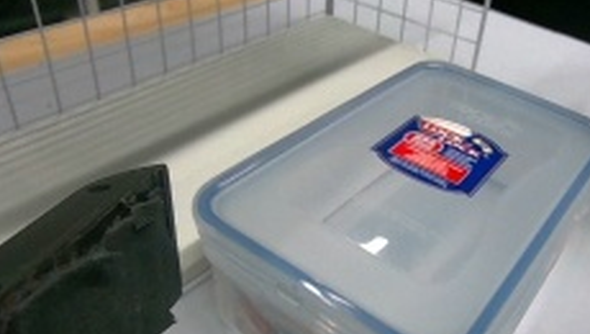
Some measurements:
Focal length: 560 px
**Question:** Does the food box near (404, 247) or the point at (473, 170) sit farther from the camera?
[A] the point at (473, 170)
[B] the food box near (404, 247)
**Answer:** A

